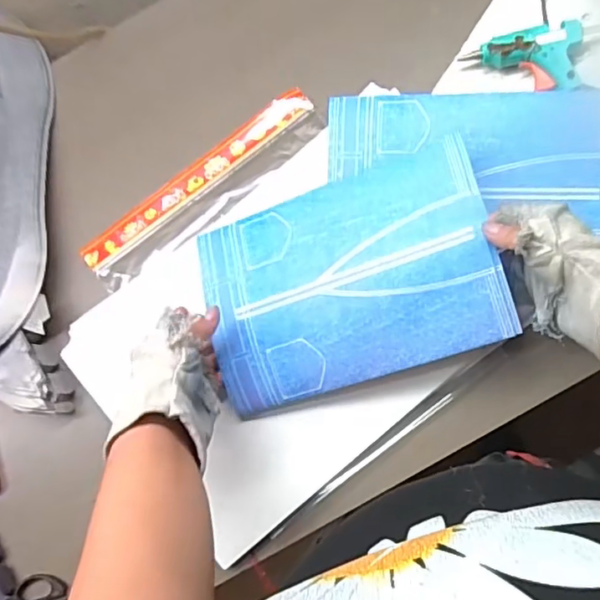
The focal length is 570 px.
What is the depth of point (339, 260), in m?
0.532
